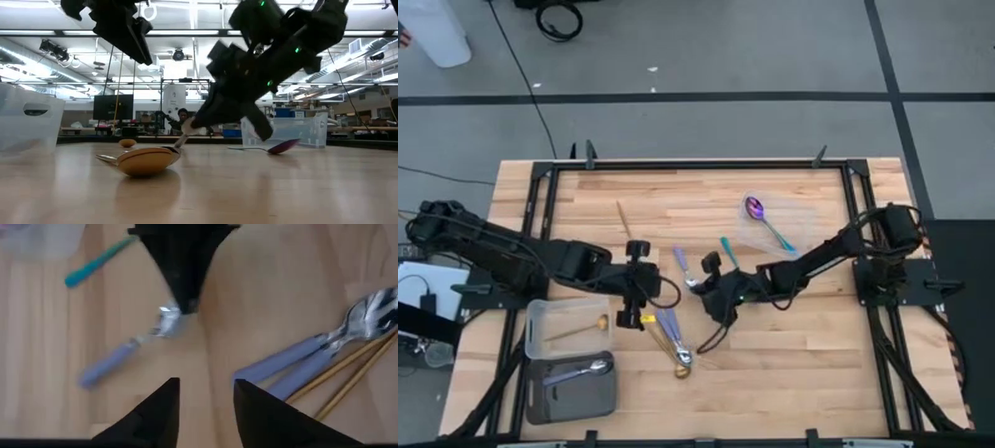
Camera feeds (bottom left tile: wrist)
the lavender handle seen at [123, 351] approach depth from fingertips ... 17.1 cm
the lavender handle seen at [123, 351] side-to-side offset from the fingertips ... 8.3 cm left
